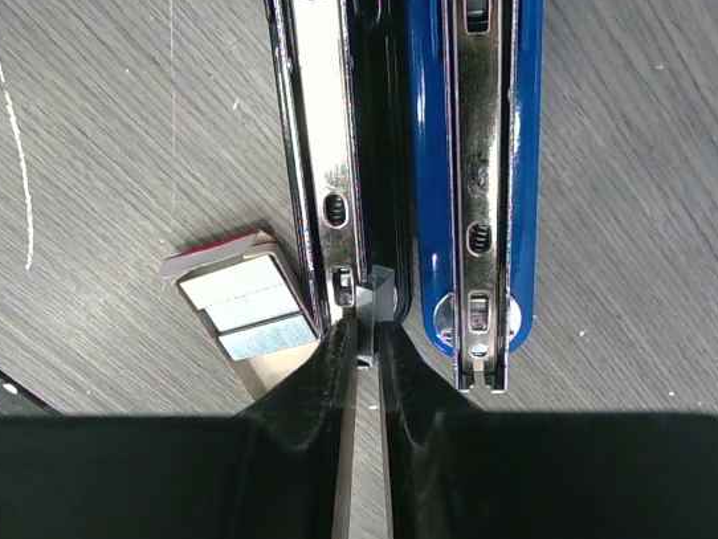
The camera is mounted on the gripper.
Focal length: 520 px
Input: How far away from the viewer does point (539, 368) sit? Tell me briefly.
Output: The camera sees point (539, 368) at a depth of 19.0 cm.
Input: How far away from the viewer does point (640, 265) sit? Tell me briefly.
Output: The camera sees point (640, 265) at a depth of 16.2 cm.
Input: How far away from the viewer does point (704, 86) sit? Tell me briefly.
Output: The camera sees point (704, 86) at a depth of 13.2 cm.
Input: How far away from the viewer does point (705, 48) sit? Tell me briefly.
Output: The camera sees point (705, 48) at a depth of 12.7 cm.
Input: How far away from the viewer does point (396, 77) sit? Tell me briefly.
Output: The camera sees point (396, 77) at a depth of 13.4 cm.
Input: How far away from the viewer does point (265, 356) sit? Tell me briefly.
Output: The camera sees point (265, 356) at a depth of 20.4 cm.
